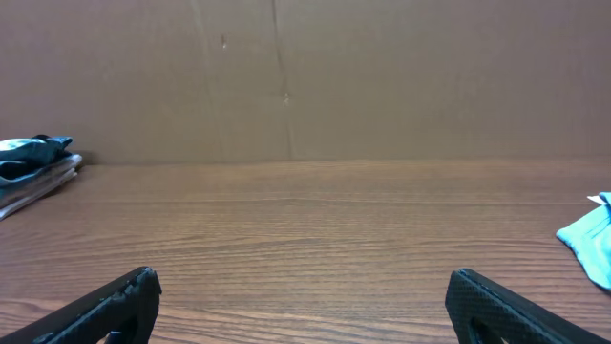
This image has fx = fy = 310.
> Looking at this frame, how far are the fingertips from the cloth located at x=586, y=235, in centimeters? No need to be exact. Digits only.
42
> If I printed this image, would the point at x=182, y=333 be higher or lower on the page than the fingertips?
lower
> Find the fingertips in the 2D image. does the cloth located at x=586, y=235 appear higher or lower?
higher
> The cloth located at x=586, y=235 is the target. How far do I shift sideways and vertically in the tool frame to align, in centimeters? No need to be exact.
33 to the right; 14 down
